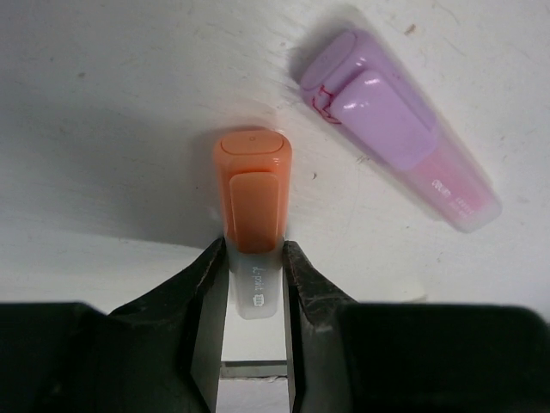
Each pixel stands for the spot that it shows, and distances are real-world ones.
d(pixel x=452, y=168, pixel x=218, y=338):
10.4 centimetres
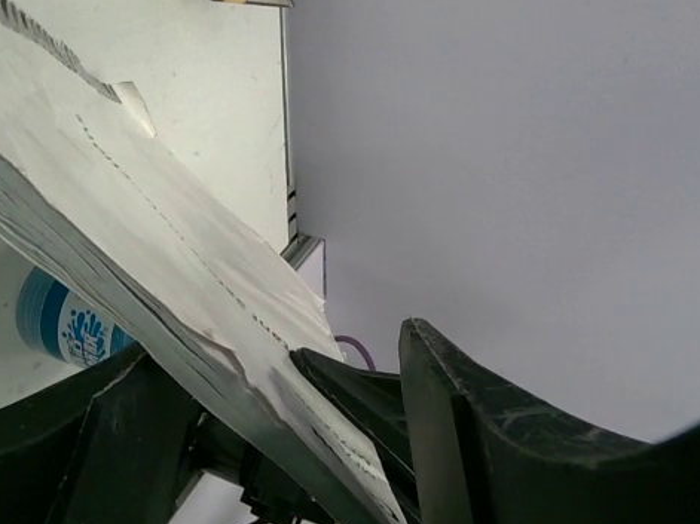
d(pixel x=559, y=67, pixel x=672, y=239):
20.0 centimetres
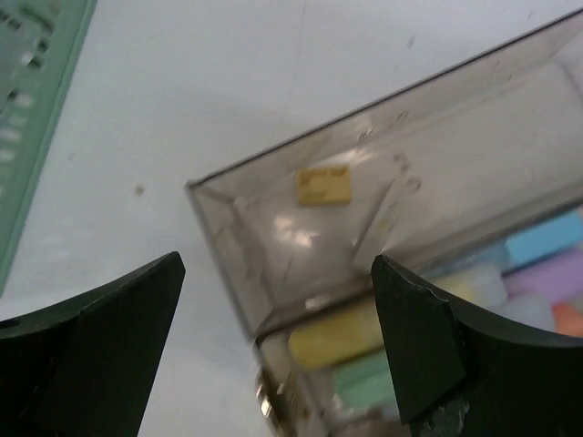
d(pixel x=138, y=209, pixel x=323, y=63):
15.5 centimetres
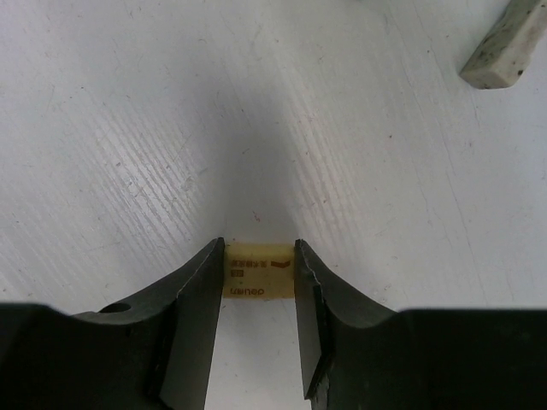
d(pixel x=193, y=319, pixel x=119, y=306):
2.1 centimetres
